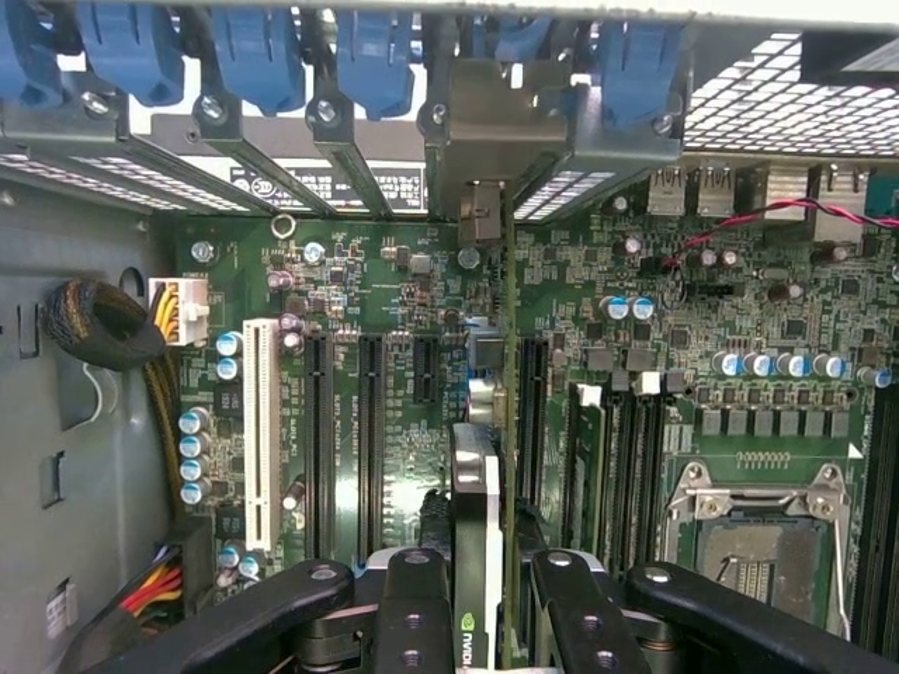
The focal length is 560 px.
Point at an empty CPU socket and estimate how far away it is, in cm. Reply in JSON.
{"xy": [752, 541], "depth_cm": 22.2}
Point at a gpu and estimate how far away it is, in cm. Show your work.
Pixel: (475, 520)
Edges: (453, 545), (502, 545)
Size in the image = 502 − 453 = 49 px
True size ≈ 1.2 cm
Depth = focal length × true size / size in the image = 560 × 1.2 / 49 = 13.7 cm
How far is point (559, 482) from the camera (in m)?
0.22
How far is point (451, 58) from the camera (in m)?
0.10
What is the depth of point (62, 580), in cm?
15.9
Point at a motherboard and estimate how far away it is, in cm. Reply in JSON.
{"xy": [379, 309], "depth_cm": 21.1}
